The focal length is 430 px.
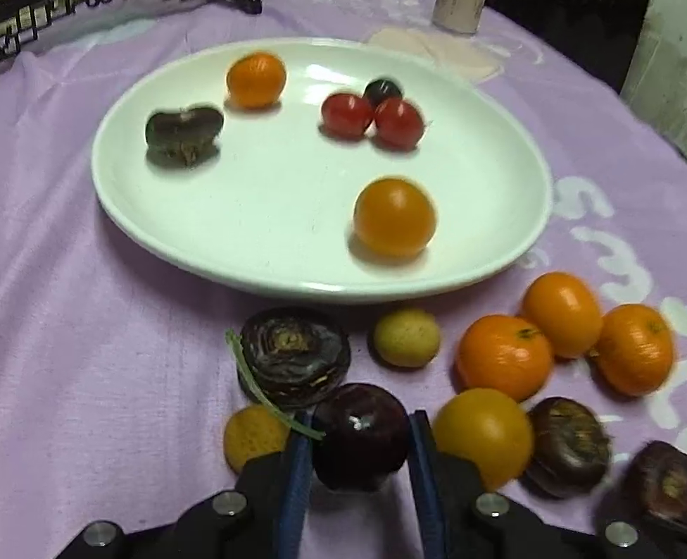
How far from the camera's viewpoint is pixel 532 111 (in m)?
0.354

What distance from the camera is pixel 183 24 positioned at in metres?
0.430

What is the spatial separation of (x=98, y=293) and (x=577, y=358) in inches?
8.84

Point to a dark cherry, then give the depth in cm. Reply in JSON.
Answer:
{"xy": [362, 445], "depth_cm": 10.4}

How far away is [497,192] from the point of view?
0.783 ft

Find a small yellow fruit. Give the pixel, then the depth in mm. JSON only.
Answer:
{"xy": [405, 337], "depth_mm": 159}

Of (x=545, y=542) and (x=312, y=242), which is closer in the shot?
(x=545, y=542)

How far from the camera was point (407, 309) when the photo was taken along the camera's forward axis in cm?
16.5

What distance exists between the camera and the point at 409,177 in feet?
0.809

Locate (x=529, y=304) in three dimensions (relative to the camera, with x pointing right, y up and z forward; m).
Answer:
(0.081, -0.010, 0.177)

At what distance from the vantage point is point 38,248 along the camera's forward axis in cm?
17.8

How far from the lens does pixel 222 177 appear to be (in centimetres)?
22.5

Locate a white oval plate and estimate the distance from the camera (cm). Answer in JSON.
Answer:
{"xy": [287, 259], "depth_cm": 19.2}

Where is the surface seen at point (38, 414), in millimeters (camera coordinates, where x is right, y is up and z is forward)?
(-119, -49, 131)

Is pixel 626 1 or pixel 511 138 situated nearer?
pixel 511 138

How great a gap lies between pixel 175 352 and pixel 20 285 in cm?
9.1

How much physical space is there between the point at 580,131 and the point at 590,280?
0.206m

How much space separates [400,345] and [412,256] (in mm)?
57

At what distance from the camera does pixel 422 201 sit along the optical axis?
0.600 ft

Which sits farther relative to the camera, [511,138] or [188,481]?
[511,138]
